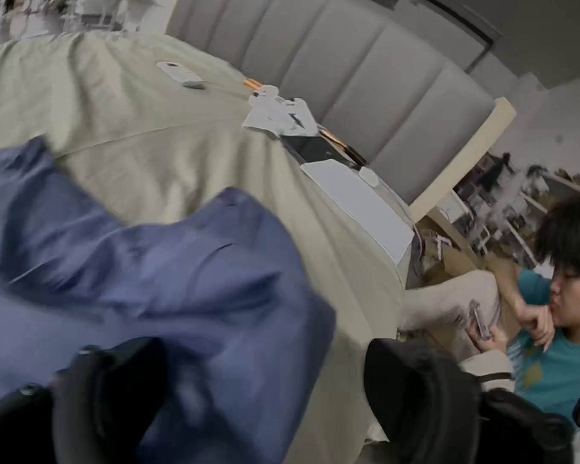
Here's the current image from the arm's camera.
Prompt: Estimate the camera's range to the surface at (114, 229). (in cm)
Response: ~12.7 cm

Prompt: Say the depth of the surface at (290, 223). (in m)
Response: ~0.248 m

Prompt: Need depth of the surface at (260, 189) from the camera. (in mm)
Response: ~262 mm

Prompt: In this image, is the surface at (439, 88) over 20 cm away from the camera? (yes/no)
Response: yes

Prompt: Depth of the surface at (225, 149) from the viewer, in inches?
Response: ~11.0 in

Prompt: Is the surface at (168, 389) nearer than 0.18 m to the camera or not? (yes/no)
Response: yes

